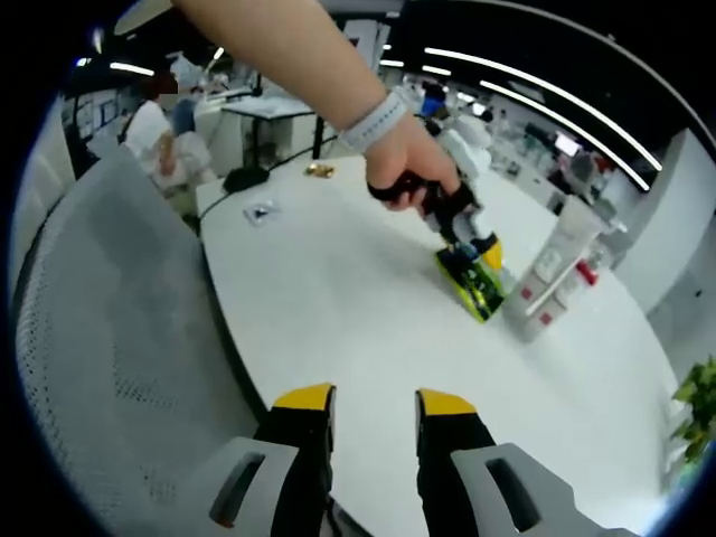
the white tube at (563, 251) range from camera = 22.7 centimetres.
sensor-to-point at (276, 371) distance = 19.1 centimetres.
the table at (336, 302) camera depth = 25.9 centimetres.
the pouch at (472, 289) z distance from camera = 30.1 centimetres.
distance camera to the point at (235, 139) = 125.7 centimetres.
the point at (517, 159) vs the point at (427, 236) nearer = The point at (427, 236).
distance from camera to the point at (197, 283) = 23.0 centimetres.
